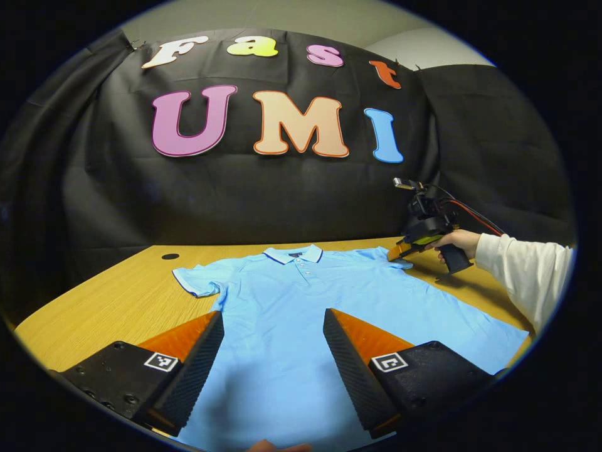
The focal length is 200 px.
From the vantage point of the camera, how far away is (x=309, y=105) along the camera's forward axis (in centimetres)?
61.1

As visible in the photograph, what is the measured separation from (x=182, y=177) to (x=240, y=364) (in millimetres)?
612

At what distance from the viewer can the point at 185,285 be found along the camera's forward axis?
0.305 metres

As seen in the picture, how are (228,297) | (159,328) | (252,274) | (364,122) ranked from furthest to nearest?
(364,122) > (252,274) > (228,297) > (159,328)

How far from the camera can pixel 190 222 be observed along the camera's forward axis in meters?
0.583

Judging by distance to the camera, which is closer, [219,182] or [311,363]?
[311,363]

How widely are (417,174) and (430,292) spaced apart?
0.673 metres

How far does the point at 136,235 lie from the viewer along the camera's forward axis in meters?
0.528

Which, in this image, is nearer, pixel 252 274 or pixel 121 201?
pixel 252 274

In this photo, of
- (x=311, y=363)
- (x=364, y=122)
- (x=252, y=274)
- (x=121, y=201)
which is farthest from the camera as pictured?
(x=364, y=122)

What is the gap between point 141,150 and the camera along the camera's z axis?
476 millimetres

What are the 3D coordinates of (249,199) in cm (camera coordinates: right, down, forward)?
(-16.3, -9.8, 61.8)

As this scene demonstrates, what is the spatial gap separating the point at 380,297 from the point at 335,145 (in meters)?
0.580

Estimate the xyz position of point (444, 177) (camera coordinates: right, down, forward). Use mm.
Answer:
(687, -258, 746)

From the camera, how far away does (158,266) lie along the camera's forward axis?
39.6 cm

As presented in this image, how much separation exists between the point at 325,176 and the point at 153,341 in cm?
67.1

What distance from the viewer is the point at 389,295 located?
0.287 m

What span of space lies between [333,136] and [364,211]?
328mm

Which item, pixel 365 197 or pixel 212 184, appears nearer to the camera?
pixel 212 184

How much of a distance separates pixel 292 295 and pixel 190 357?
24.4 cm

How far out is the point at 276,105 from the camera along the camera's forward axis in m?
0.583

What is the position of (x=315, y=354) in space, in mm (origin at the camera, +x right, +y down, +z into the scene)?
(21, 155, 174)

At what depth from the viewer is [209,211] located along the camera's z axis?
0.592 m
